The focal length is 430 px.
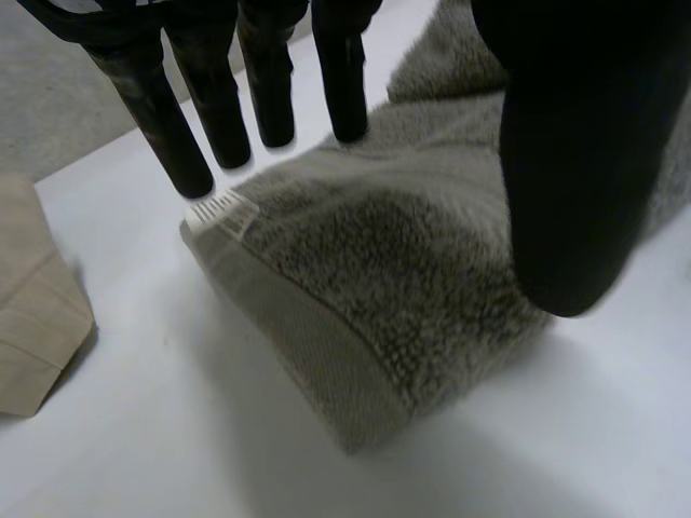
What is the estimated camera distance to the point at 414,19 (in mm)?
511

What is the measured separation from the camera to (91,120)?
1.881 ft

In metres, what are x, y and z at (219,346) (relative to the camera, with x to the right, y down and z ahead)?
(-0.050, 0.033, 0.167)

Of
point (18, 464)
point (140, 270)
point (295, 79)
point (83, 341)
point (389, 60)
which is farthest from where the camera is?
point (295, 79)

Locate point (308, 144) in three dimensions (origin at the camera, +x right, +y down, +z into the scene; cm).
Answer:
(-2.7, -8.4, 29.9)

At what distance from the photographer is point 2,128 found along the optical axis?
20.43 inches

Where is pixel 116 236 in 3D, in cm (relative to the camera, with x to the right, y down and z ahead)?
(-15.6, -1.8, 28.6)

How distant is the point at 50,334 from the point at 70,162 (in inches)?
19.46

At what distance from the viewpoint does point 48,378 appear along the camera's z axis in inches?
6.96

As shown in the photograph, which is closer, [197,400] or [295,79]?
[197,400]

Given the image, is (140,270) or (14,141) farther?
(14,141)

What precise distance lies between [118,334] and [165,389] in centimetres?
5.5

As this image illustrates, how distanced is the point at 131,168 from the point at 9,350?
0.29 metres

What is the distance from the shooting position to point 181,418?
0.14 metres

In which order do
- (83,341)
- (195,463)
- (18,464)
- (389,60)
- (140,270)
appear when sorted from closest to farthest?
(195,463) → (18,464) → (83,341) → (140,270) → (389,60)

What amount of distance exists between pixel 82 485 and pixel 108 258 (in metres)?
0.16

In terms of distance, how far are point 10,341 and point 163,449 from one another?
85mm

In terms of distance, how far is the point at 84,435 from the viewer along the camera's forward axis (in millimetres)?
152

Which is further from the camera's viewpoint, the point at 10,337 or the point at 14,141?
the point at 14,141

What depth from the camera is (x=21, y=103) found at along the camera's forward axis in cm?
52.3

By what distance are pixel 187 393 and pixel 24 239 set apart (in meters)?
0.11

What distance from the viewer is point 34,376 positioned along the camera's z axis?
173mm

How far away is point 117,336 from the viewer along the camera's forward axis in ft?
0.64
